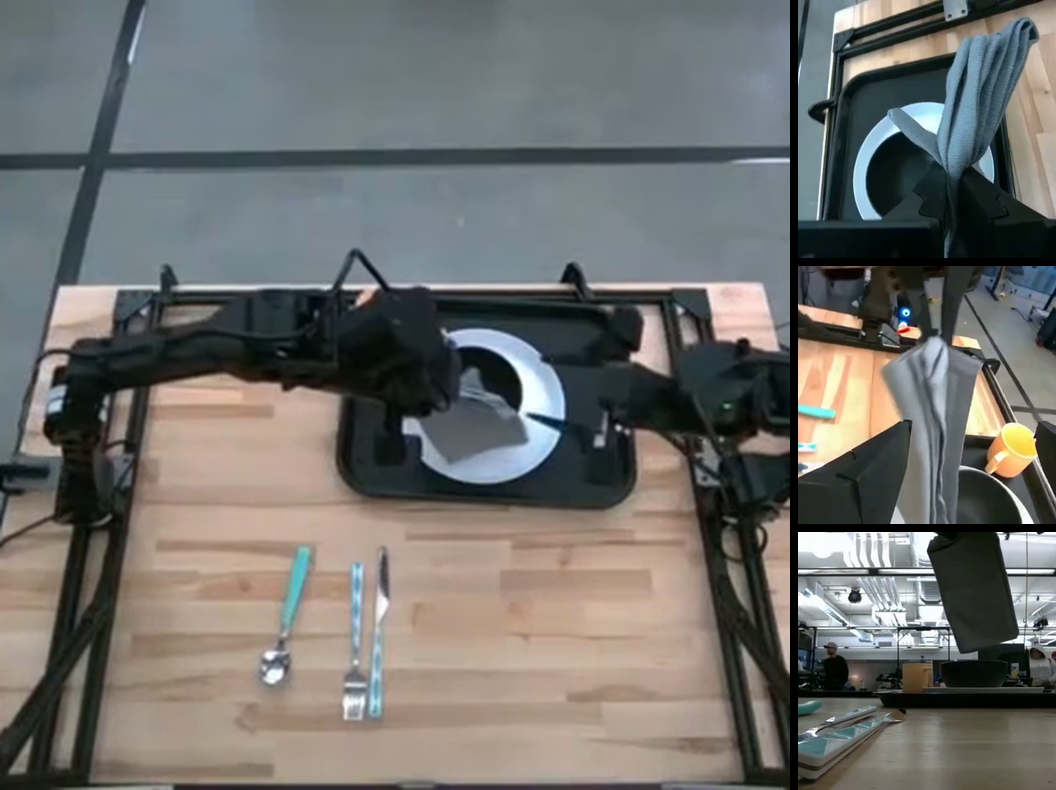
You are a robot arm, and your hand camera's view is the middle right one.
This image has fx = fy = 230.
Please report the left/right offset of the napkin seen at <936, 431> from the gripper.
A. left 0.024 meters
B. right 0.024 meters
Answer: A.
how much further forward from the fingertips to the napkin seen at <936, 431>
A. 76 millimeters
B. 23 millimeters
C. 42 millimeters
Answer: C.
